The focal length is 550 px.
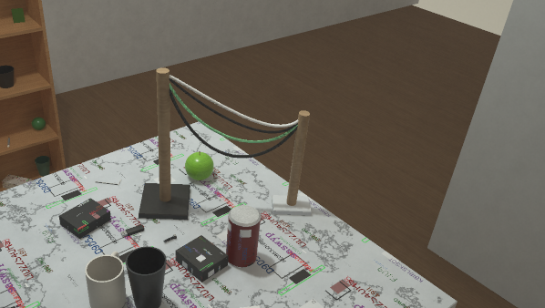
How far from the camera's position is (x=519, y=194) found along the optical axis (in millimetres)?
2251

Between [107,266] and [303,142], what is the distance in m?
0.493

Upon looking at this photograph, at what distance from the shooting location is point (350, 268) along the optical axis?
1186mm

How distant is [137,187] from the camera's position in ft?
4.409

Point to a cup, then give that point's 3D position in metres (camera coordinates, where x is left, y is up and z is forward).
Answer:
(147,283), at (0.226, -0.235, 0.974)

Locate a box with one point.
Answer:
(85, 218)

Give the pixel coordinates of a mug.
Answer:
(106,291)

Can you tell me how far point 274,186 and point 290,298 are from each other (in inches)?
14.54

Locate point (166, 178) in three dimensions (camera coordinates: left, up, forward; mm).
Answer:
(244, -56, 1247)

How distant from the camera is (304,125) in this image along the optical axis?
3.928ft

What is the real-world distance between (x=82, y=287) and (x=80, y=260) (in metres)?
0.078

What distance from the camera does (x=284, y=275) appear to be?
114.8 centimetres

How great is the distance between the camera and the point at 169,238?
119.4 centimetres

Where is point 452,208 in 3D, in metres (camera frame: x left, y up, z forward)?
(-0.792, -0.241, 2.503)

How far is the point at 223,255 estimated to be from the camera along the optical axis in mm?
1136

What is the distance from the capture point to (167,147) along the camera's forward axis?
47.35 inches
